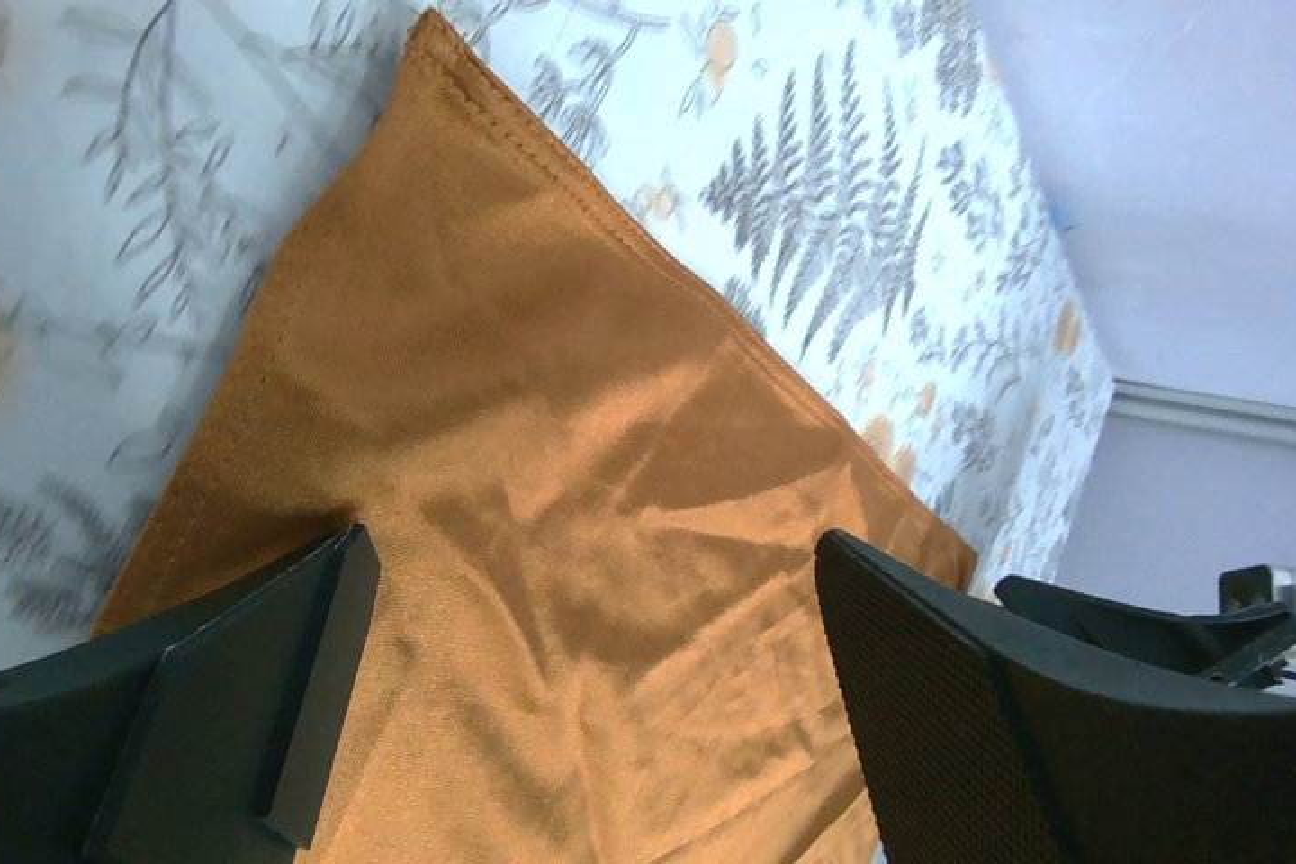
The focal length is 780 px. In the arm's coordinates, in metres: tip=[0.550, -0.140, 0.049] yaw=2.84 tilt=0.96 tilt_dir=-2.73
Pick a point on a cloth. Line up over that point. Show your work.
Cloth: pixel (501, 391)
Where the gripper would land: (481, 495)
Gap right in the picture ≈ 0.006 m
Gap up in the picture ≈ 0.023 m
Picture right, in the arm's axes = (cos(yaw), sin(yaw)) = (cos(2.84), sin(2.84)) = (-0.955, 0.297)
Picture up, in the arm's axes = (-sin(yaw), cos(yaw)) = (-0.297, -0.955)
Move = gap right · picture right + gap up · picture up = 0.006 · (-0.955, 0.297) + 0.023 · (-0.297, -0.955) = (-0.013, -0.020) m
Target = tip + move = (0.550, -0.140) + (-0.013, -0.020) = (0.537, -0.160) m
Distance to move = √((-0.013)² + (-0.020)²) = 0.024 m
Lined up before moving (within 0.02 m)? 0.024 ≥ 0.02, so no
